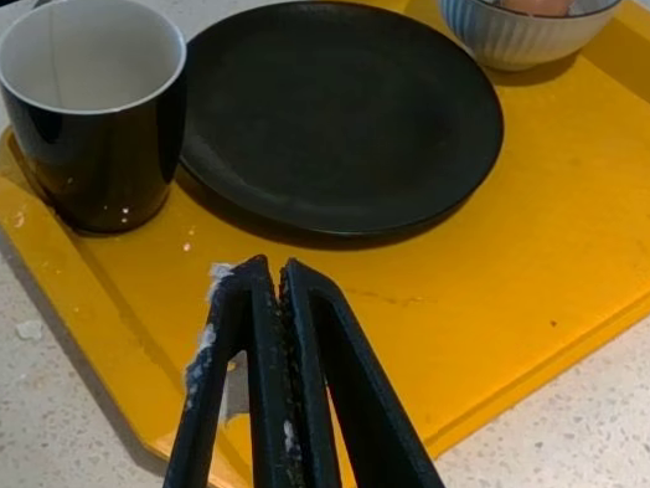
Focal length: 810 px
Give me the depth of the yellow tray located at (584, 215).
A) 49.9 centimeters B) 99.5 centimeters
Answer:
A) 49.9 centimeters
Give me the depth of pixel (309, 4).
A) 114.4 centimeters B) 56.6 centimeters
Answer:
B) 56.6 centimeters
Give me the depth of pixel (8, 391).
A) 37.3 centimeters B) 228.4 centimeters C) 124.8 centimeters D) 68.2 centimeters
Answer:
A) 37.3 centimeters
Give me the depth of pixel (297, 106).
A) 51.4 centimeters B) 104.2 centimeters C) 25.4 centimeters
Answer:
A) 51.4 centimeters
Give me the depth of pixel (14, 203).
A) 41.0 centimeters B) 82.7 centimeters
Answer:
A) 41.0 centimeters
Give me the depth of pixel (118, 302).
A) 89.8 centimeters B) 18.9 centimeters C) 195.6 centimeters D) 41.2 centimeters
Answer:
D) 41.2 centimeters
